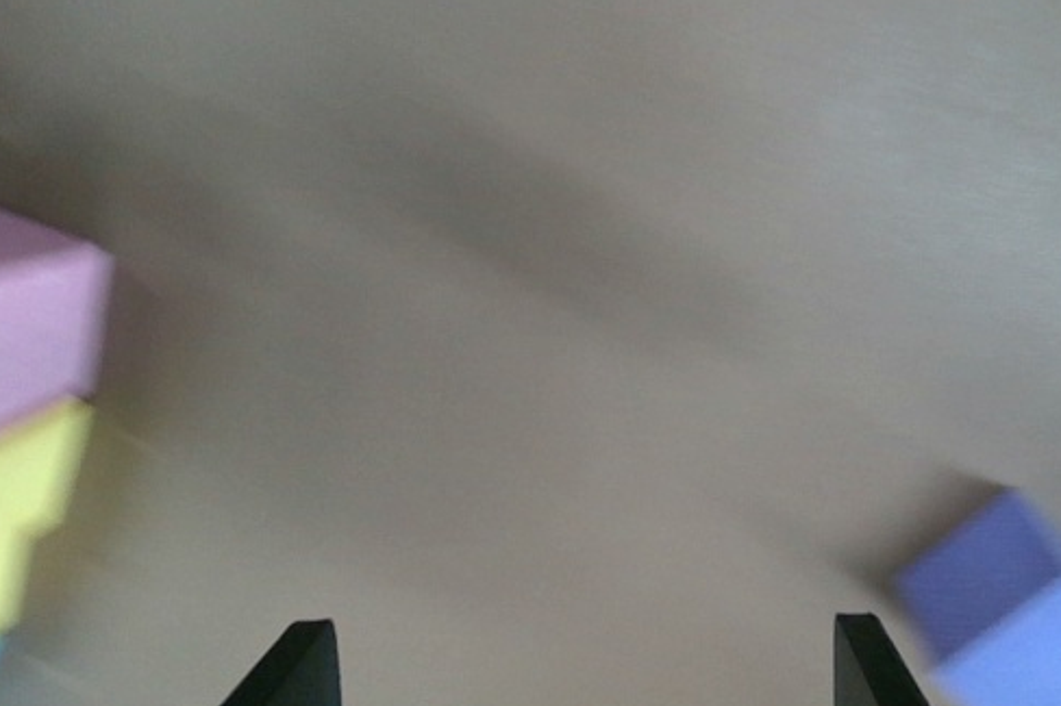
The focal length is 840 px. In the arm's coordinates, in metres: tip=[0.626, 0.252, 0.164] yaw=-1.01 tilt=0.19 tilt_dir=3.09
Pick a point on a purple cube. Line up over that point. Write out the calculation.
Purple cube: pixel (1035, 646)
Where the gripper would land: (655, 366)
Offset right in the picture ~ 0.131 m
Offset up in the picture ~ -0.079 m
Picture right, in the arm's axes = (cos(yaw), sin(yaw)) = (cos(-1.01), sin(-1.01)) = (0.532, -0.847)
Picture up, in the arm's axes = (-sin(yaw), cos(yaw)) = (0.847, 0.532)
Move = offset right * picture right + offset up * picture up = 0.131 * (0.532, -0.847) + (-0.079) * (0.847, 0.532) = (0.003, -0.153) m
New position = tip + move = (0.626, 0.252) + (0.003, -0.153) = (0.629, 0.099) m
Length of the move = sqrt(0.003**2 + (-0.153)**2) = 0.153 m
Lined up before moving (within 0.02 m)? 0.153 >= 0.02, so no
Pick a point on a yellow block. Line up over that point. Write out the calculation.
Yellow block: pixel (7, 489)
Where the gripper would land: (655, 366)
Offset right in the picture ~ -0.259 m
Offset up in the picture ~ -0.048 m
Picture right, in the arm's axes = (cos(yaw), sin(yaw)) = (cos(-1.01), sin(-1.01)) = (0.532, -0.847)
Picture up, in the arm's axes = (-sin(yaw), cos(yaw)) = (0.847, 0.532)
Move = offset right * picture right + offset up * picture up = -0.259 * (0.532, -0.847) + (-0.048) * (0.847, 0.532) = (-0.178, 0.194) m
New position = tip + move = (0.626, 0.252) + (-0.178, 0.194) = (0.448, 0.446) m
Length of the move = sqrt((-0.178)**2 + 0.194**2) = 0.263 m
Lined up before moving (within 0.02 m)? 0.263 >= 0.02, so no
